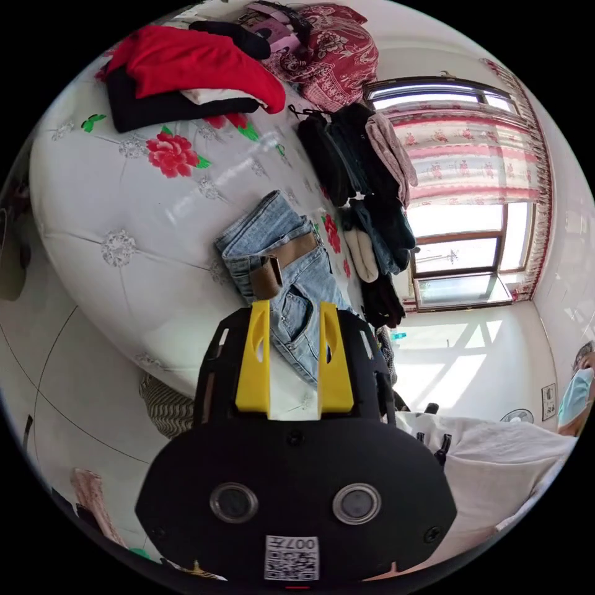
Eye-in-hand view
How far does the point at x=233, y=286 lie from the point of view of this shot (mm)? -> 204 millimeters.
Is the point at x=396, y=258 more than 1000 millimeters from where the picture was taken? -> No.
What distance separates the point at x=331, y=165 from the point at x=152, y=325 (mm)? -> 668 millimeters.
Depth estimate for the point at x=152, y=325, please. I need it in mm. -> 124 millimeters.
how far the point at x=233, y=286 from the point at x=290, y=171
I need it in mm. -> 342 millimeters.
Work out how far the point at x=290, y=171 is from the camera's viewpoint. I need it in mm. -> 356 millimeters.
